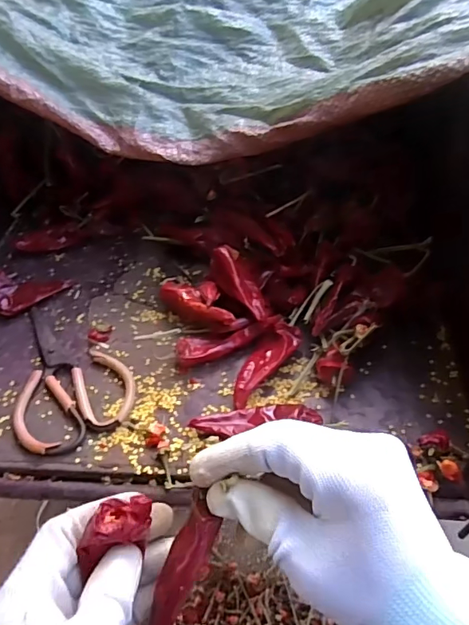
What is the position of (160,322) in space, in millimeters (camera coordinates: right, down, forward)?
(-79, 11, 513)

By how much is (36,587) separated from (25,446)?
8.59 inches

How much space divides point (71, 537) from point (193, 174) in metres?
0.438

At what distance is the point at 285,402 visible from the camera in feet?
1.413

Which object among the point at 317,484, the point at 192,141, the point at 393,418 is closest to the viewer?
the point at 317,484

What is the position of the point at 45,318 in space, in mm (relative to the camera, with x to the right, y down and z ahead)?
(-208, 7, 526)

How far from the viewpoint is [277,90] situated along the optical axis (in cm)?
50.3

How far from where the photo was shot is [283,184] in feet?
1.995

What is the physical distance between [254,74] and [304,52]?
6.1 centimetres

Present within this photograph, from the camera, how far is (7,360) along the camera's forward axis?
49.5 centimetres

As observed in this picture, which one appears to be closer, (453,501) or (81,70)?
(453,501)

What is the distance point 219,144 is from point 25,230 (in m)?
0.324

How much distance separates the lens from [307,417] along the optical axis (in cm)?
40.5

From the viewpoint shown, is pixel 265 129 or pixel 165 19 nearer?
pixel 265 129

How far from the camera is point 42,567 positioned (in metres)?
0.228

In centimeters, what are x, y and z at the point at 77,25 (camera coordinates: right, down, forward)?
(-19.8, -36.4, 60.7)

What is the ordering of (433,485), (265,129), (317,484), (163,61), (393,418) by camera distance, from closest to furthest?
(317,484), (433,485), (393,418), (265,129), (163,61)

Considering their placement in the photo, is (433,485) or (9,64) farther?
(9,64)

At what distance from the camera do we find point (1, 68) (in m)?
0.508

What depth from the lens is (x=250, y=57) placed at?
1.866 ft

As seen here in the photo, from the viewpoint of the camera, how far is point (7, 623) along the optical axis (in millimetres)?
205

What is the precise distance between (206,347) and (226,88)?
0.296 m

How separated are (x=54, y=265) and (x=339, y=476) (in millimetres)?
491
